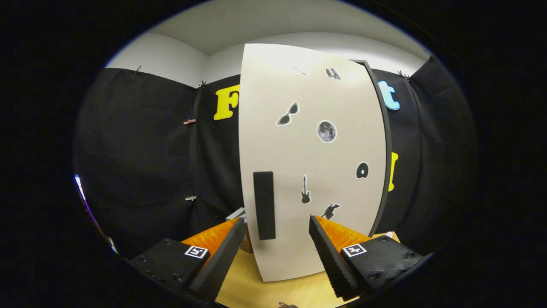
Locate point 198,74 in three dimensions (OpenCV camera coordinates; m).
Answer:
(-0.748, -0.926, 0.941)

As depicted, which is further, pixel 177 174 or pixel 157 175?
pixel 177 174

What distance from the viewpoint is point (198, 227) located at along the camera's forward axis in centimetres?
87.5

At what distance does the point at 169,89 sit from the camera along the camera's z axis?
69.2cm

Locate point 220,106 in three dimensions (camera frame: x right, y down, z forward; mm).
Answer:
(-401, -427, 866)

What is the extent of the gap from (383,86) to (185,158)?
5.103 feet

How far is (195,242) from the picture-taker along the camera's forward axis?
82 millimetres

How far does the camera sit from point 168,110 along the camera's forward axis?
73.2 centimetres

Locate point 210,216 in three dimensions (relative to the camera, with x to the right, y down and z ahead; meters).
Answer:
(-0.538, 0.519, 0.954)

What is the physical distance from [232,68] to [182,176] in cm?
106.5

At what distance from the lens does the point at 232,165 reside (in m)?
0.874

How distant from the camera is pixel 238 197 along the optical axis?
88.4cm

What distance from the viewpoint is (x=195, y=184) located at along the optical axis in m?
0.934

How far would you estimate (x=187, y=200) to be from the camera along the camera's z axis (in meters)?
0.860

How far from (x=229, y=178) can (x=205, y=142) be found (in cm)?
35.0

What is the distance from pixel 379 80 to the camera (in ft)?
2.056

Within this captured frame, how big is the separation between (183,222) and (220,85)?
124.2cm

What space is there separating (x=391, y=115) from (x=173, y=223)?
5.752 ft

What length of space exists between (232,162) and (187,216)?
622mm

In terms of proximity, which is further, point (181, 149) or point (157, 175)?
point (181, 149)
